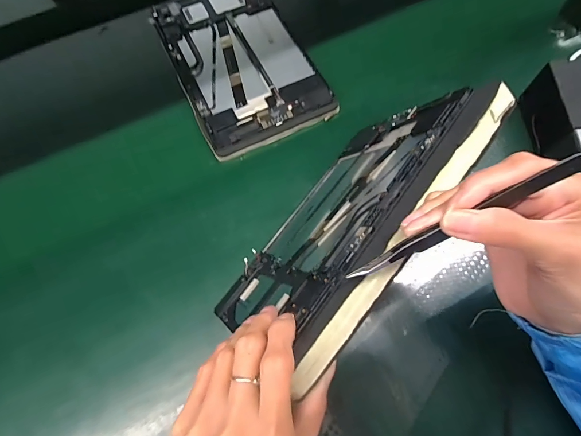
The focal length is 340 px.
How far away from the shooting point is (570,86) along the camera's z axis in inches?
12.37

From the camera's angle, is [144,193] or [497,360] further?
[144,193]

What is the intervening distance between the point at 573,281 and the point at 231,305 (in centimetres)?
23.3

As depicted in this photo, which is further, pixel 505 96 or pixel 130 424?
pixel 130 424

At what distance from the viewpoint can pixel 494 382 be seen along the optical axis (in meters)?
0.283

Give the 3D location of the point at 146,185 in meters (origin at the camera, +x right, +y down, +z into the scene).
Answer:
(-0.216, -0.049, 0.544)

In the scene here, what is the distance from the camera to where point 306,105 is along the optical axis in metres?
0.395

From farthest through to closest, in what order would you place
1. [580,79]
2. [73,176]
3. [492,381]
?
1. [73,176]
2. [580,79]
3. [492,381]

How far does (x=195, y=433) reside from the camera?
162mm

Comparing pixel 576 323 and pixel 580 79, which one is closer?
pixel 576 323

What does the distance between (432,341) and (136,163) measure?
0.475m

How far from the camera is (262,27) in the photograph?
1.457ft

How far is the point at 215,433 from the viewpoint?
0.517 ft

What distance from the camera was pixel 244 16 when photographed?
0.454 meters

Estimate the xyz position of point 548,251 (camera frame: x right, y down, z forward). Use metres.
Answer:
(0.114, 0.015, 0.139)

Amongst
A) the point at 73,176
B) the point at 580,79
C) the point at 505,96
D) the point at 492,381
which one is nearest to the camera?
the point at 505,96

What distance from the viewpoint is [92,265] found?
0.497 m

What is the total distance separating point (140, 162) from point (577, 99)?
0.561 m

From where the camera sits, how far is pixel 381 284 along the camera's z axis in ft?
0.630

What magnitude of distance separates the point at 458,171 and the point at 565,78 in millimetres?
233

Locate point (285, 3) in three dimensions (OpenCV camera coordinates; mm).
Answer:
(-9, -546, 873)

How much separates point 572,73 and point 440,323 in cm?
29.3

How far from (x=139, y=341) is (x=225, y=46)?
352 mm
